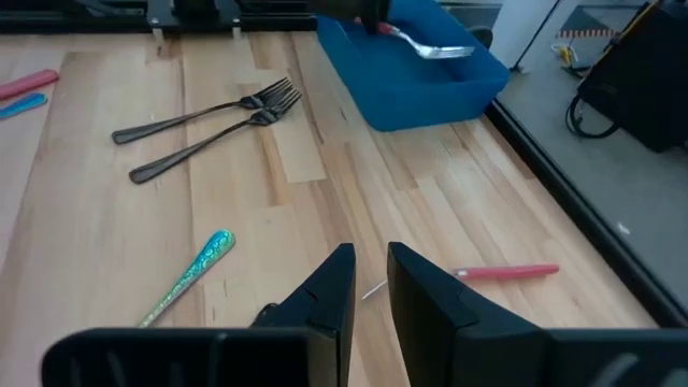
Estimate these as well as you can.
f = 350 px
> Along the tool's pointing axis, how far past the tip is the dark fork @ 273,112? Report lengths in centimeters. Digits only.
32.8
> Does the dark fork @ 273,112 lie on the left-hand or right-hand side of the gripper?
left
